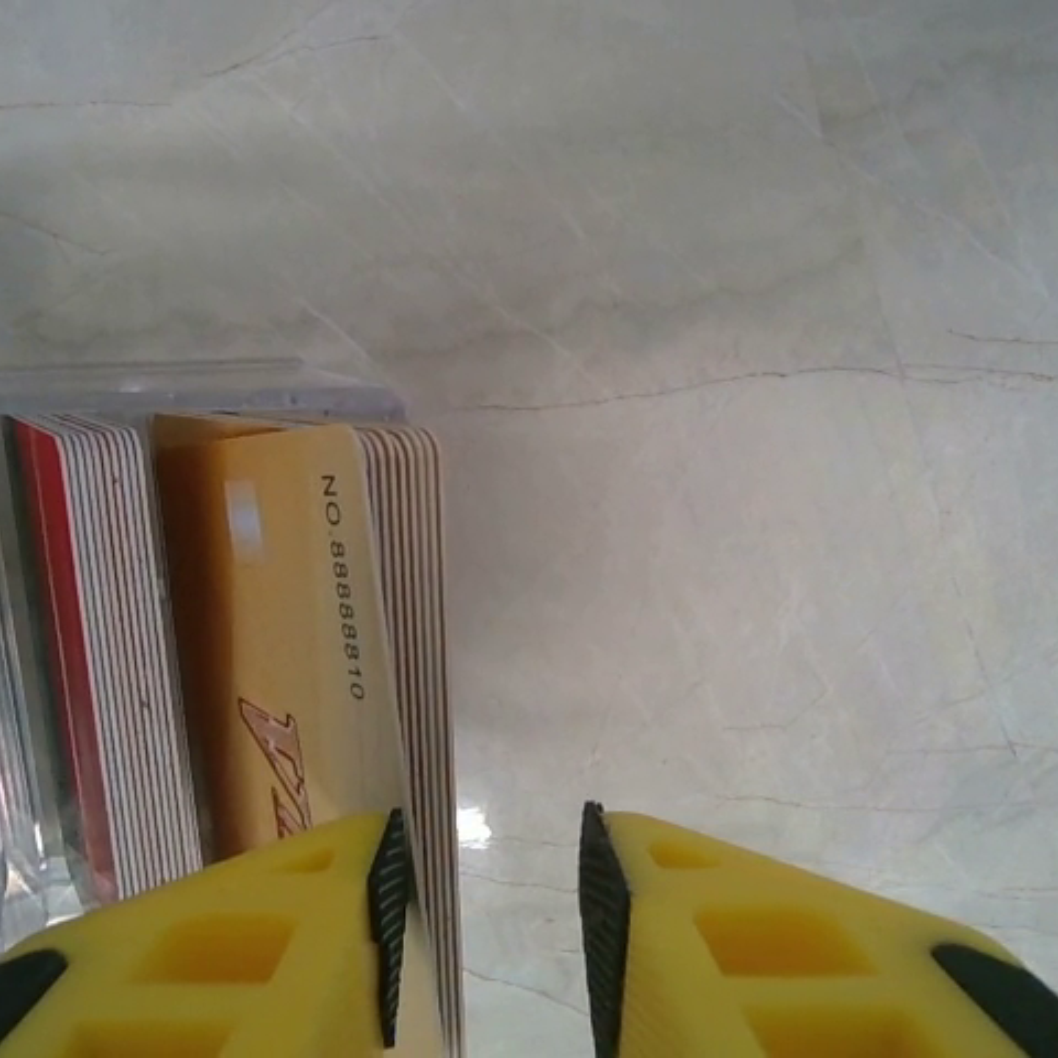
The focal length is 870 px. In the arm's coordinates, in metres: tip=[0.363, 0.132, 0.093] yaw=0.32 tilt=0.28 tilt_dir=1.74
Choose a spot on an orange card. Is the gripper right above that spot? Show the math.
Orange card: pixel (278, 640)
Going straight down, the gripper lands at: (472, 633)
Offset right in the picture ≈ -0.025 m
Offset up in the picture ≈ 0.021 m
Picture right, in the arm's axes = (cos(yaw), sin(yaw)) = (cos(0.32), sin(0.32)) = (0.949, 0.315)
Picture up, in the arm's axes = (-sin(yaw), cos(yaw)) = (-0.315, 0.949)
Move = offset right · picture right + offset up · picture up = -0.025 · (0.949, 0.315) + 0.021 · (-0.315, 0.949) = (-0.030, 0.012) m
Target = tip + move = (0.363, 0.132) + (-0.030, 0.012) = (0.333, 0.144) m
Distance to move = √((-0.030)² + 0.012²) = 0.032 m
Lined up (within 0.02 m)? 0.032 ≥ 0.02, so no
